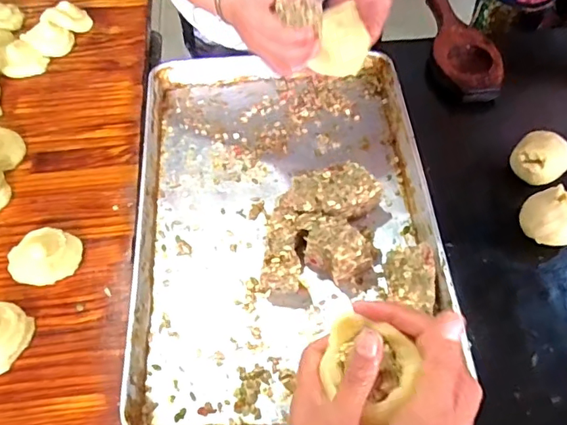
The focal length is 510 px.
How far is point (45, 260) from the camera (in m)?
0.659
